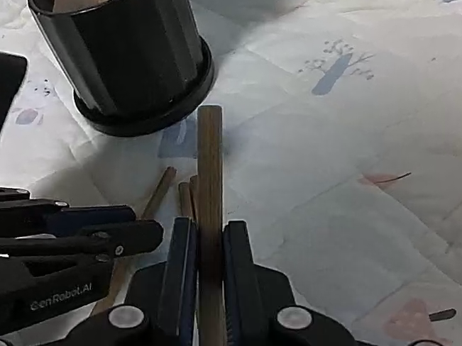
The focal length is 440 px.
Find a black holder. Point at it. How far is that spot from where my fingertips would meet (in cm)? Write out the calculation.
Where the fingertips would meet: at (209, 235), depth ≈ 12.9 cm
Black holder: at (134, 56), depth ≈ 26.7 cm
Forward = object depth - fingertip depth = 26.7 - 12.9 = 13.8 cm
Right of the fingertips ≈ -4.5 cm
Down from the fingertips ≈ -7.4 cm
Total distance = √(forward² + right² + down²) = √(13.8² + (-4.5)² + (-7.4)²) = 16.3 cm
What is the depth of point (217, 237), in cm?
11.7
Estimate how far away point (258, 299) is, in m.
0.085
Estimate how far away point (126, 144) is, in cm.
31.0
